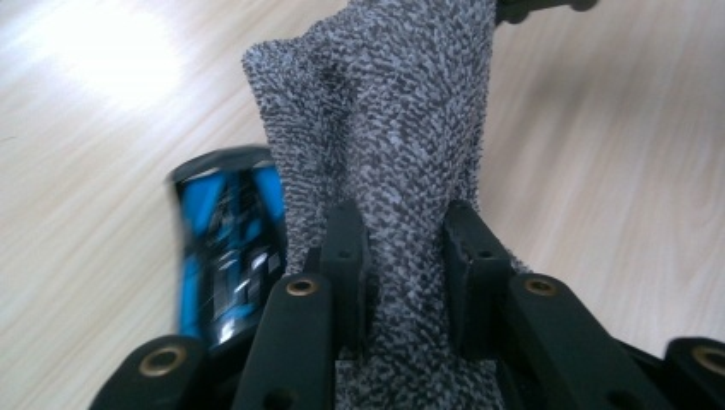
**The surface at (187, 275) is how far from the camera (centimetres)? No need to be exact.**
18

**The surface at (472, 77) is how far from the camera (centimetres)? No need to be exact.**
9

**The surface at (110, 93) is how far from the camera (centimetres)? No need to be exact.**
26

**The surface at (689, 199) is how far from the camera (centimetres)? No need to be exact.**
23

